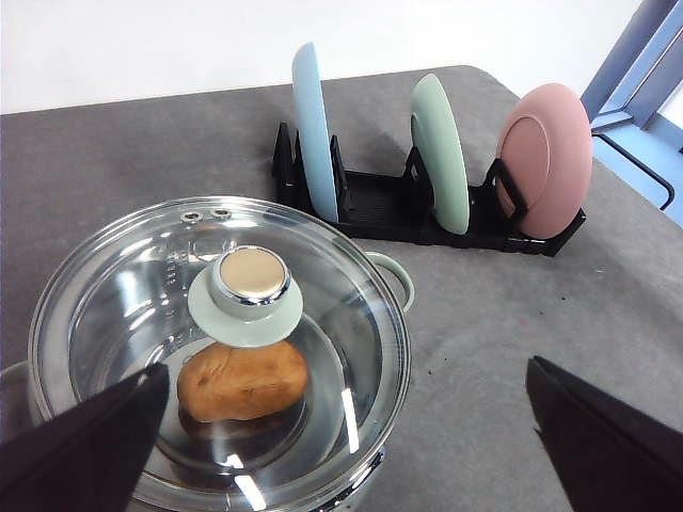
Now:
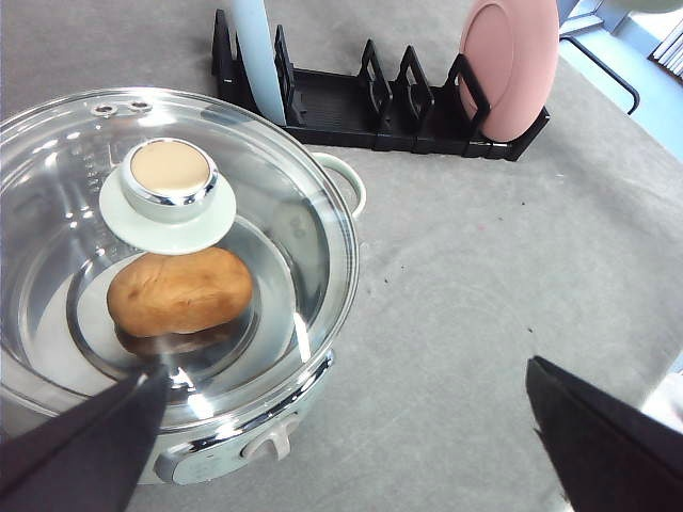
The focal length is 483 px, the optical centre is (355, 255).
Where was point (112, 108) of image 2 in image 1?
[198, 215]
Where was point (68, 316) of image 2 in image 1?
hidden
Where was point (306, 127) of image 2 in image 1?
[355, 223]
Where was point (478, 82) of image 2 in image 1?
[515, 184]
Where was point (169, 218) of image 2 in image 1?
[245, 314]
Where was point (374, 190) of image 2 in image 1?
[417, 282]
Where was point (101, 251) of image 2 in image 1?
[172, 337]
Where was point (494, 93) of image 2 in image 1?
[531, 195]
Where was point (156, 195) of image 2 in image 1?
[238, 296]
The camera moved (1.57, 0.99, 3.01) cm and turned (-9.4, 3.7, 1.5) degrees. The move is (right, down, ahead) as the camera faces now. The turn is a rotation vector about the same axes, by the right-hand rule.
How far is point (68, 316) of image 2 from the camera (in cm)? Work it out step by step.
Same point in image 1: hidden, so can't triangulate
Depth by eye ≈ 34.7 cm
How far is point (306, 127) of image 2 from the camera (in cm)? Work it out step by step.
Same point in image 1: (355, 223)
Lens distortion: small
With the camera's turn undone = (355, 223) rotated by (9.4, -3.7, -1.5) degrees = (321, 142)
Parallax in x = 321 − 306 = 15 px
Pixels from centre = 321 − 355 = -34 px
Depth = (focal length × move right − pixels from centre × move ahead) / parallax = (483 × 1.57 − (-34) × 3.01) / 15 = (758.31 − (-102.34)) / 15 = 860.65 / 15 = 57.4 cm
